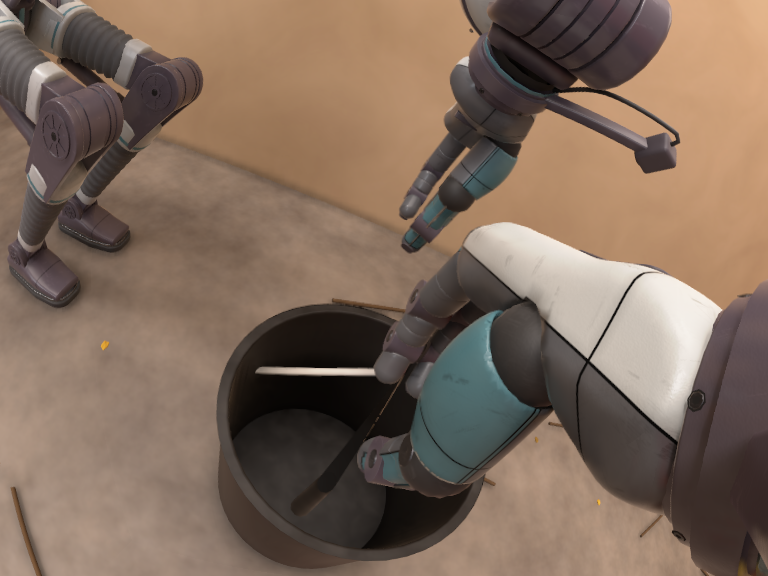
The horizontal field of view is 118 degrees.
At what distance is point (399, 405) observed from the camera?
0.588 meters

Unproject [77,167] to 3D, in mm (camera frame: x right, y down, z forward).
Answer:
(-473, -186, 418)

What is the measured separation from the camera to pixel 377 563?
0.522m

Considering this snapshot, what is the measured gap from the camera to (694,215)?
3.433ft

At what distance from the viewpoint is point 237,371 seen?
0.379 m

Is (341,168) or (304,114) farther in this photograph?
(341,168)

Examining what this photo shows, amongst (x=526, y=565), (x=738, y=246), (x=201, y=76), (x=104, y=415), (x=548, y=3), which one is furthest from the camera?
(x=738, y=246)

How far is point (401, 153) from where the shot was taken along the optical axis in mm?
1108

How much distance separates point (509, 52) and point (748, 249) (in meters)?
1.751

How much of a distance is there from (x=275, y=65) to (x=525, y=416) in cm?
118.0

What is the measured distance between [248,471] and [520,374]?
1.990 ft

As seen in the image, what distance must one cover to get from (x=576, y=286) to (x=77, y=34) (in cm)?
82.5

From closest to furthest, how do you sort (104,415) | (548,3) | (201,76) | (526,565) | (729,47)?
(548,3) < (104,415) < (201,76) < (526,565) < (729,47)

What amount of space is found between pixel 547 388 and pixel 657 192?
53.77 inches

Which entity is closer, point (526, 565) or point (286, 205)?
point (526, 565)

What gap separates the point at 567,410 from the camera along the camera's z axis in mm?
75

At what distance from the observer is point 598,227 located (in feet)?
3.808

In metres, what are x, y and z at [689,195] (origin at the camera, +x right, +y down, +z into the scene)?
(1.108, -0.336, 1.006)

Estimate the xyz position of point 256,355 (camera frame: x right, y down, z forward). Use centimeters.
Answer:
(-15.8, 8.4, 43.9)

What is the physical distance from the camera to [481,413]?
0.095 meters

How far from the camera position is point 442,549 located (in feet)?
1.900

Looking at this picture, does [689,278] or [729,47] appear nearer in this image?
[729,47]

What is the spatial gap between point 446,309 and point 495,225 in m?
0.057
